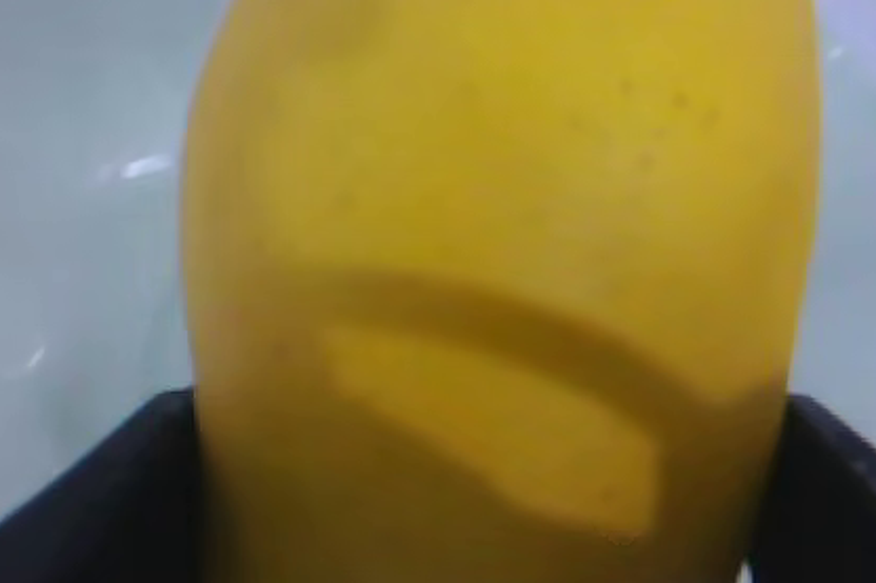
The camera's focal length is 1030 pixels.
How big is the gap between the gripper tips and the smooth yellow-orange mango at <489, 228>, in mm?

49

